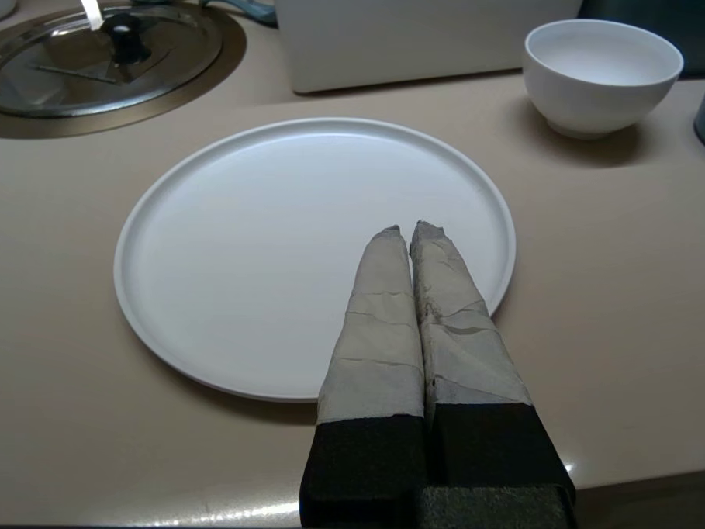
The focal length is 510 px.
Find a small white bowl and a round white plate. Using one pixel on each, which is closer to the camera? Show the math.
Small white bowl: pixel (601, 66), depth ≈ 42.3 cm
Round white plate: pixel (250, 227), depth ≈ 33.6 cm
Compare the depths: 33.6 < 42.3
Closer: round white plate
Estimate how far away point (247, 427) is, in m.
0.246
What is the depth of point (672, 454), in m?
0.233
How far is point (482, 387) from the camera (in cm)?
9.0
